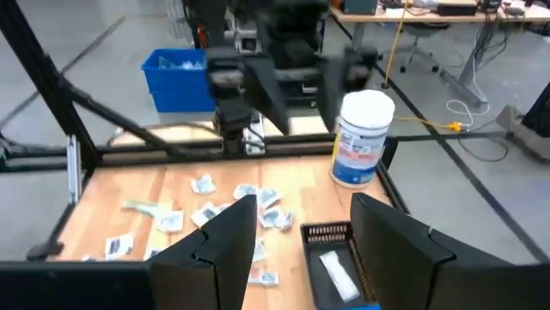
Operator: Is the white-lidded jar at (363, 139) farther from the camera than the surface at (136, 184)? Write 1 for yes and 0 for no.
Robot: 0
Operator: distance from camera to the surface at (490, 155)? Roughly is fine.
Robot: Its depth is about 207 centimetres.
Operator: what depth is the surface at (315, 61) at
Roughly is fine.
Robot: 30 centimetres or so.
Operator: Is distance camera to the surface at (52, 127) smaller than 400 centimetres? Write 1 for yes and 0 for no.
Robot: 1
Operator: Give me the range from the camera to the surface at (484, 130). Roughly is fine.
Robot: Maybe 230 centimetres.
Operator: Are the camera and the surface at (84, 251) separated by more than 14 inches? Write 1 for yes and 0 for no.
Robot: 1
